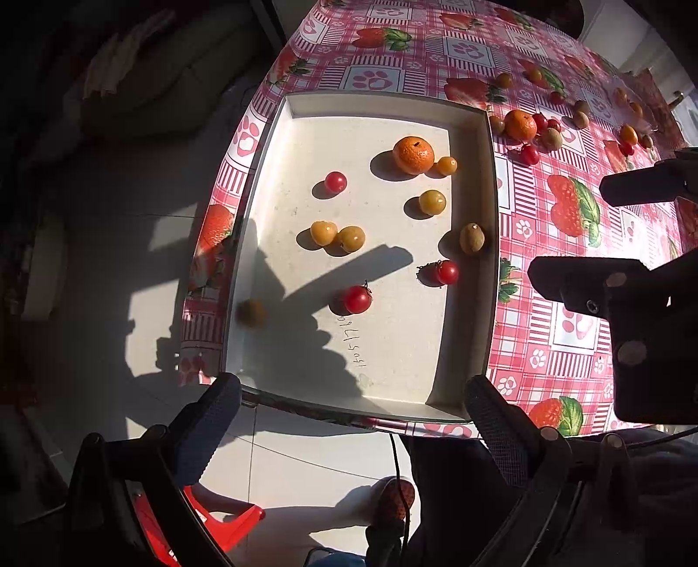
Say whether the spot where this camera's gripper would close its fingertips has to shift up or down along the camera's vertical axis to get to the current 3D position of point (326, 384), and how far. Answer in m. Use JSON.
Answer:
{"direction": "down", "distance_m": 0.042}

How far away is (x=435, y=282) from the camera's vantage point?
0.736ft

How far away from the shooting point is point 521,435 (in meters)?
0.06

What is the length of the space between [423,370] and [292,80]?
14.37 inches

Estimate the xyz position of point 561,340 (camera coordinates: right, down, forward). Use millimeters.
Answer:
(212, 44, 207)

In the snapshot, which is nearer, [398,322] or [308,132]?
[398,322]

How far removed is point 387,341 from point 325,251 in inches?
3.73

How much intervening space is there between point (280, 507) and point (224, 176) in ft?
3.60

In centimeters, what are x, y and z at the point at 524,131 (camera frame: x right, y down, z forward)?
(18.6, -17.7, 20.3)

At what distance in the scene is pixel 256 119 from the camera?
0.772 ft

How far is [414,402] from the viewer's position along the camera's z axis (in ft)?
0.72

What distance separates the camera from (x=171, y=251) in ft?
2.96

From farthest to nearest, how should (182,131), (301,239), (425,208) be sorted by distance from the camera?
(182,131) > (301,239) > (425,208)

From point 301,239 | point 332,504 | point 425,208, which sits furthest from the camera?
point 332,504

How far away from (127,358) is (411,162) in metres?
1.36

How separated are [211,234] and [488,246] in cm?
24.8

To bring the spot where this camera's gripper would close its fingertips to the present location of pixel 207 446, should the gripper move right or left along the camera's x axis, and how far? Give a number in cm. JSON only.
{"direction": "left", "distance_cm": 4.8}

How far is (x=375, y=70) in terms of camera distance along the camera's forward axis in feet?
0.84

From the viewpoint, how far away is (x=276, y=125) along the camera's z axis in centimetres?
22.3

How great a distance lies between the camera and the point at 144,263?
0.92 m

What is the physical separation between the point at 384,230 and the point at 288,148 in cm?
14.0

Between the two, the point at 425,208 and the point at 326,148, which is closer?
the point at 425,208

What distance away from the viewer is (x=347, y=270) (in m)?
0.23

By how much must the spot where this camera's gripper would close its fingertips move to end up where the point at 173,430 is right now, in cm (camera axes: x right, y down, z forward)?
(-5.5, 0.6, -6.8)

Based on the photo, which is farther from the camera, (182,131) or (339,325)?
(182,131)

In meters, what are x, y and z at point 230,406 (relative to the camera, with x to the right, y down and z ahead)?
(-0.047, 0.042, 0.091)

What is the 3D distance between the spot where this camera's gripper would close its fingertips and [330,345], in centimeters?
10.1
